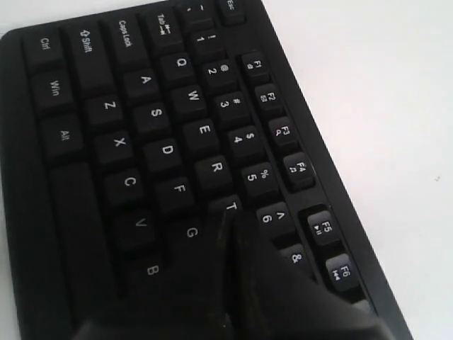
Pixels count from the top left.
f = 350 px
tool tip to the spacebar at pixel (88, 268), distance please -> The spacebar at pixel (88, 268) is 5.7 centimeters away.
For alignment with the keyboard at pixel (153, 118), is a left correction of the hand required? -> yes
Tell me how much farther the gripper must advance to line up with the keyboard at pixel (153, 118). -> It's 5.4 centimeters.
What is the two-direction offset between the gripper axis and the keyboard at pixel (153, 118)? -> It's 3.4 centimeters to the left and 3.4 centimeters up.
